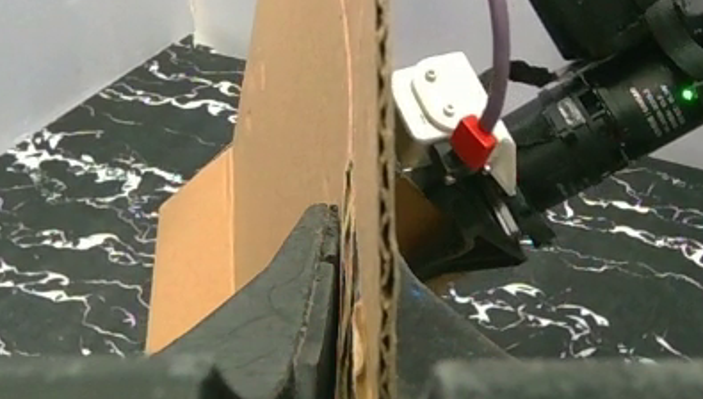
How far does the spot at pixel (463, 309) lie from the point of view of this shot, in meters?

0.567 meters.

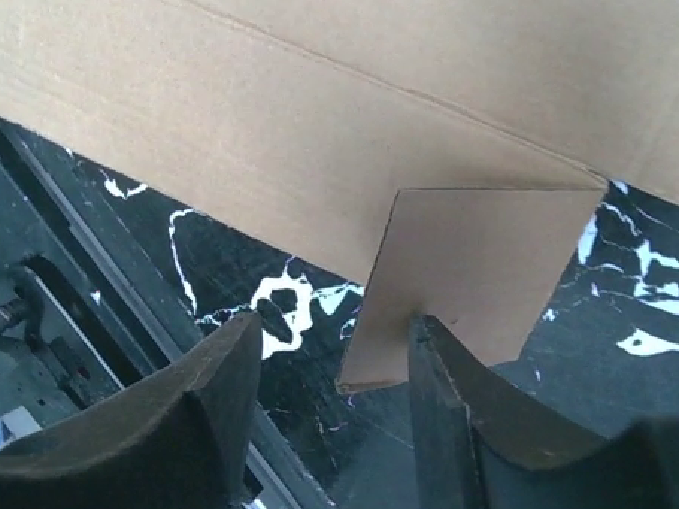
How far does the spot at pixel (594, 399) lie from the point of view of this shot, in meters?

0.177 meters.

